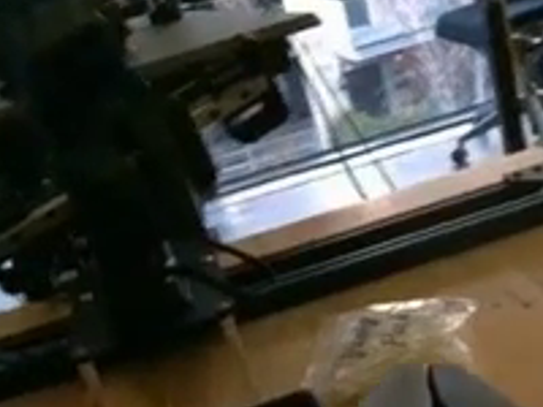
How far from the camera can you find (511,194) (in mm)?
751

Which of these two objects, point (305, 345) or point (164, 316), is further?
point (164, 316)

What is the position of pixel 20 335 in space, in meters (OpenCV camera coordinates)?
(-0.203, 0.108, 0.732)

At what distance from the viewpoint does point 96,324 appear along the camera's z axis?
0.690 metres

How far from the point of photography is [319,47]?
142.88 inches

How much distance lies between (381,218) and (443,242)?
0.083 metres

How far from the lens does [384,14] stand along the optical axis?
3.591 m

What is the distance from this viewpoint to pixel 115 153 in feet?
1.587

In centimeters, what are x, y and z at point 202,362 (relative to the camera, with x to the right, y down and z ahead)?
(-4.9, 11.5, 64.0)

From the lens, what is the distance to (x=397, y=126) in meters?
3.720

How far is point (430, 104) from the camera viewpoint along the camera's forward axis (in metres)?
3.685

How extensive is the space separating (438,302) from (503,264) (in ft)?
0.356

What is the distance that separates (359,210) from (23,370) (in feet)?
1.086

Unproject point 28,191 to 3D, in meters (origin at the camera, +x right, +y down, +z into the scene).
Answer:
(-0.279, -0.013, 1.047)

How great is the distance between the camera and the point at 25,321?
0.774 meters

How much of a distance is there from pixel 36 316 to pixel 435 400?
0.732 m

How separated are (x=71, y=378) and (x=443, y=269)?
0.968 feet

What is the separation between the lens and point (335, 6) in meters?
3.585

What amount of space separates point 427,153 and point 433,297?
2994 millimetres
